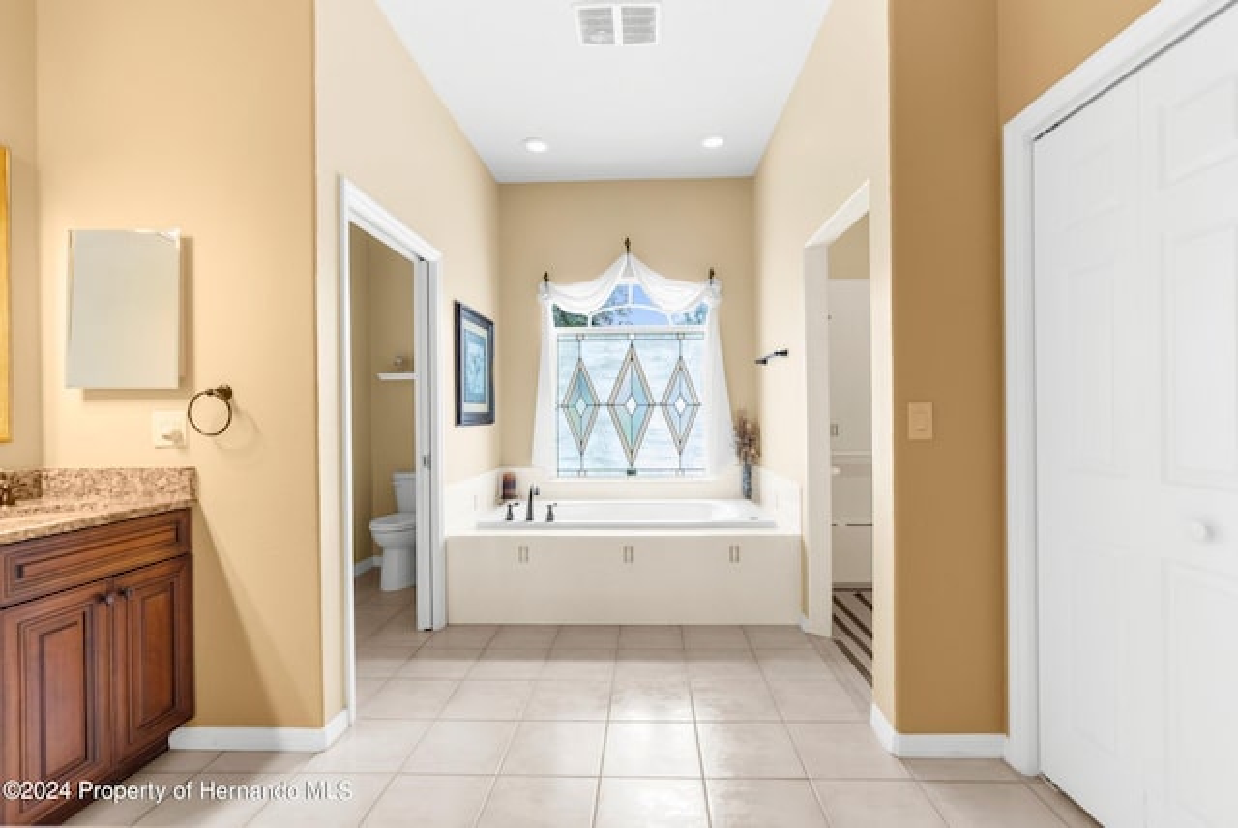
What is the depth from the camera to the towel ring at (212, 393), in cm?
229.7
